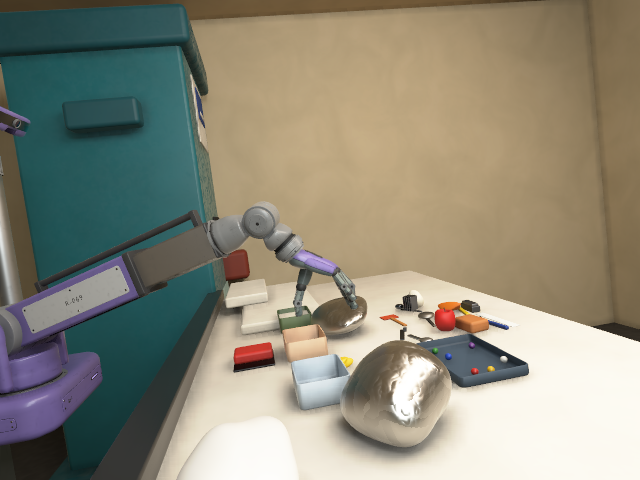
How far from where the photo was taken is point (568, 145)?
3.16m

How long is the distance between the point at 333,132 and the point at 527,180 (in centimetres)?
148.5

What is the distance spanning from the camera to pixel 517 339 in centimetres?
98.1

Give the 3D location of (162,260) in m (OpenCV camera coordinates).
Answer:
(-0.321, 0.042, 0.865)

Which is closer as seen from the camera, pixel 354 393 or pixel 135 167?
pixel 354 393

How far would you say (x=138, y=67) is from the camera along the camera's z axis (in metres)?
1.88

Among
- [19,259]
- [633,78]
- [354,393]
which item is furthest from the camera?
[633,78]

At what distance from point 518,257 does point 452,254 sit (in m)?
0.52

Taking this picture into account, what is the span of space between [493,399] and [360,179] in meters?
2.32

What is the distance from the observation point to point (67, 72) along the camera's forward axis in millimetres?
1835

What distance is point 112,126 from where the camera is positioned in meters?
1.79

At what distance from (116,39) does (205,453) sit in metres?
1.88

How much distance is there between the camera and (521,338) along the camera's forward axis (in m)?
0.98

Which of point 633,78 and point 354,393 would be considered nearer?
point 354,393

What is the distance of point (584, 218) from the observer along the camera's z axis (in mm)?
3209

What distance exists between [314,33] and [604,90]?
7.037 feet

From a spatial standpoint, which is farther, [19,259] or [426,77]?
[426,77]

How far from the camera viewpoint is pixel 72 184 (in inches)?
73.12

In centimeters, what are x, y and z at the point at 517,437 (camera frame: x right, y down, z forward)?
(27.8, 27.8, 59.6)

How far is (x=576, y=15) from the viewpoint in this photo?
123.08 inches

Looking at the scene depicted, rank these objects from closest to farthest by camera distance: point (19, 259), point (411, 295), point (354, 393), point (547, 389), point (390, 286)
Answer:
1. point (354, 393)
2. point (547, 389)
3. point (411, 295)
4. point (390, 286)
5. point (19, 259)

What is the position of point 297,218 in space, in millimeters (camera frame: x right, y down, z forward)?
(-152, -146, 2870)

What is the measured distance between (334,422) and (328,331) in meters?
0.46
